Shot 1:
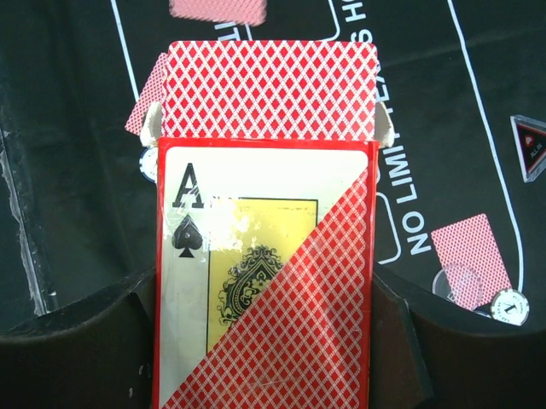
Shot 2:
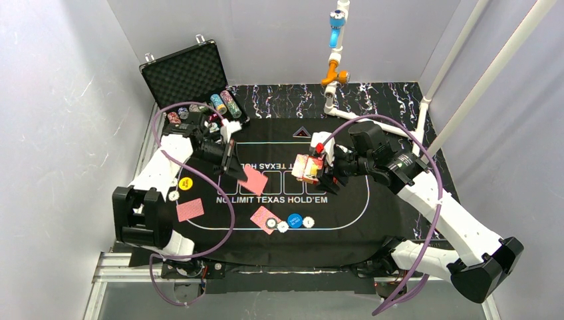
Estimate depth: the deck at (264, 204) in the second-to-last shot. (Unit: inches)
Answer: About 4.2 inches from the camera.
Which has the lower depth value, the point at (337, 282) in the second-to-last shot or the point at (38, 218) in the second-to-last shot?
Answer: the point at (337, 282) in the second-to-last shot
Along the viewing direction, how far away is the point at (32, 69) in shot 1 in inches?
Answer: About 14.3 inches.
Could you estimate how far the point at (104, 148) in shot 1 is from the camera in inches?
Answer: Somewhere near 14.3 inches.
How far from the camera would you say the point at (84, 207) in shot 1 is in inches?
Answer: Estimated at 14.1 inches.
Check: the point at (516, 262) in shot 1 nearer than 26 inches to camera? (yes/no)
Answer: Yes
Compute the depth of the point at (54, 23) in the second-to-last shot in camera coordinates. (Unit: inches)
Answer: It's about 14.5 inches away.
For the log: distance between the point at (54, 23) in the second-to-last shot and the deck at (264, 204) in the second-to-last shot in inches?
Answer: Estimated: 15.3 inches.
